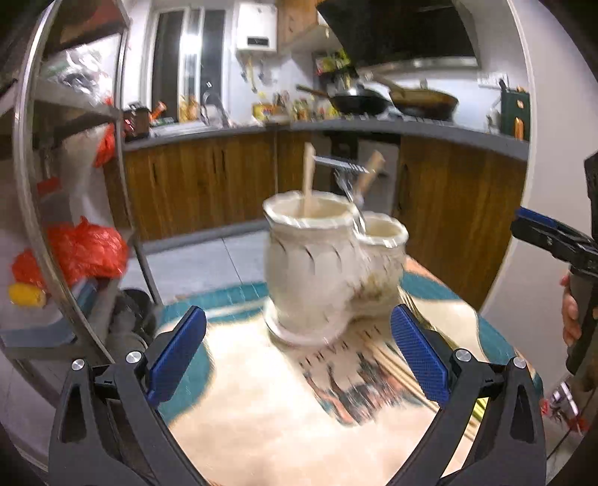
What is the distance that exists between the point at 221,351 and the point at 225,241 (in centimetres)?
144.3

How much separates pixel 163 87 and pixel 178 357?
2288mm

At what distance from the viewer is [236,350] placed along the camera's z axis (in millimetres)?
236

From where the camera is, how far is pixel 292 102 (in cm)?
165.6

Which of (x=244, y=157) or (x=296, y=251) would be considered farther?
(x=244, y=157)

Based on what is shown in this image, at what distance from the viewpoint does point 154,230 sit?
4.487 feet

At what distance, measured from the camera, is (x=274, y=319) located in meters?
0.26

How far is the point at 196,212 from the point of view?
1463mm

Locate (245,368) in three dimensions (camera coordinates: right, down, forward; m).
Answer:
(-0.054, 0.131, 0.216)

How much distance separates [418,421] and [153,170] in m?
1.60

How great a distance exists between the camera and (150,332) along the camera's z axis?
2.291 ft

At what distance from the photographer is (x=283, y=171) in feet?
4.87

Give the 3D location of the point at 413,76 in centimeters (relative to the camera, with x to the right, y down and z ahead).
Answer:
(67.6, -97.5, 93.5)

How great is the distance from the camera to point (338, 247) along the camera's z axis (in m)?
0.19

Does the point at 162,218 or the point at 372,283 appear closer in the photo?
the point at 372,283

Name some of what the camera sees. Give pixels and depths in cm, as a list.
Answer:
- jar (310,269): 18.9 cm

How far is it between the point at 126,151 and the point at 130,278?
2.639 feet

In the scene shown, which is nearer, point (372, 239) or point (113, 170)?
point (372, 239)
